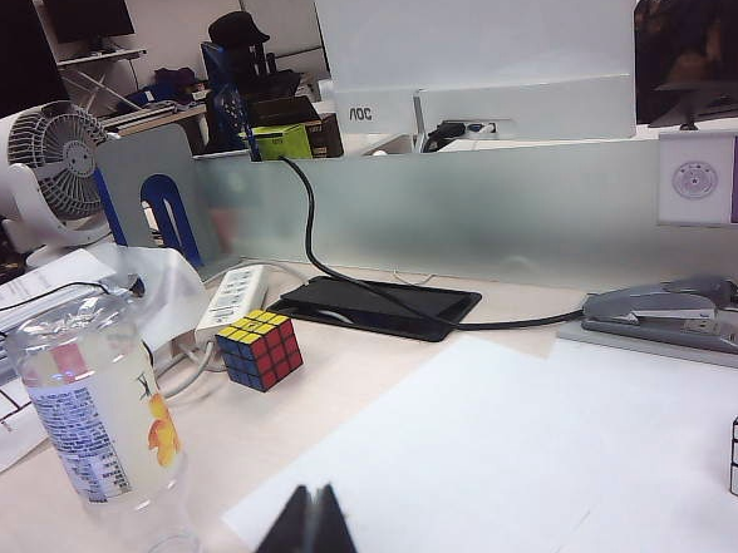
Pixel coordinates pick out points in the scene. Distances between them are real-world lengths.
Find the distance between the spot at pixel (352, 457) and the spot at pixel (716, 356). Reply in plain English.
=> I get 31.8cm.
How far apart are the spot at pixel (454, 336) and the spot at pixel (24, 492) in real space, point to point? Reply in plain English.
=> Looks like 43.1cm.
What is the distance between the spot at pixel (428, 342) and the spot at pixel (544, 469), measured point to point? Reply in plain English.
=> The distance is about 21.1cm.
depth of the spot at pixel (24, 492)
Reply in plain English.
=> Approximately 51.2cm.
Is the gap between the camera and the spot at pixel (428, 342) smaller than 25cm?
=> No.
